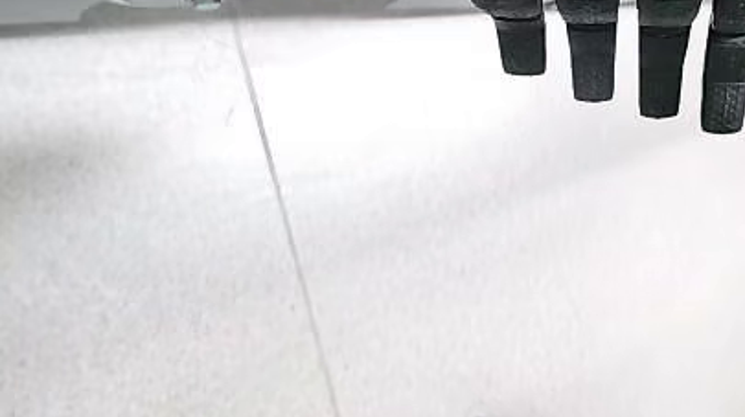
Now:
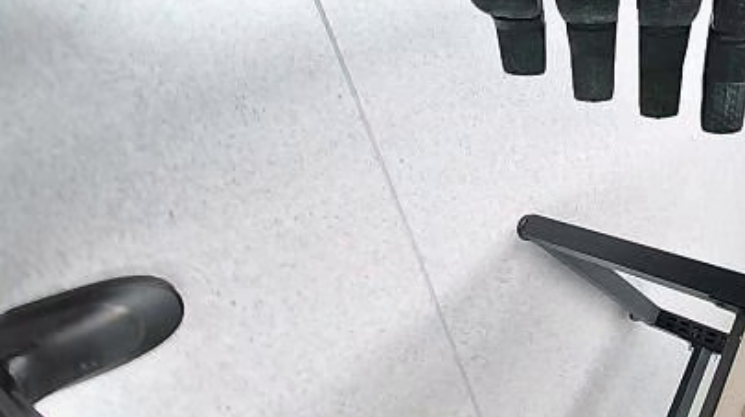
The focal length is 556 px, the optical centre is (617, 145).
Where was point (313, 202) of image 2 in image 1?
[250, 416]
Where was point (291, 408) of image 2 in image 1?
out of view
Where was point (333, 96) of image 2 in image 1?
[287, 308]
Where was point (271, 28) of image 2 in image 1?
[238, 248]
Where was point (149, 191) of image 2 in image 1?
[94, 408]
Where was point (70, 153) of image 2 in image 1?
[31, 372]
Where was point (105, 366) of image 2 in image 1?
out of view
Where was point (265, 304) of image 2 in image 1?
out of view
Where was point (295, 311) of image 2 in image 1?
out of view
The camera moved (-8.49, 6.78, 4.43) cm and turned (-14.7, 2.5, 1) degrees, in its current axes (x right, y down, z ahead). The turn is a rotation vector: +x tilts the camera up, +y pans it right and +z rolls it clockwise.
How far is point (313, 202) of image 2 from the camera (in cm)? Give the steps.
In image 1: (250, 416)
Lens distortion: small
Corrected for the turn = (250, 416) rotated by (14.7, -2.5, -1) degrees = (251, 267)
Disparity in y = 267 - 202 = 65 px
Pixels from centre = 267 - 145 = 122 px
Depth = (focal length * move down - pixels from centre * move ahead) / disparity = (556 * 6.78 - 122 * 4.43) / 65 = (3769.68 - 540.46) / 65 = 3229.22 / 65 = 49.7 cm
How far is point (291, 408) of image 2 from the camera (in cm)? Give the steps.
In image 1: out of view, so can't triangulate
Depth ~ 49.6 cm
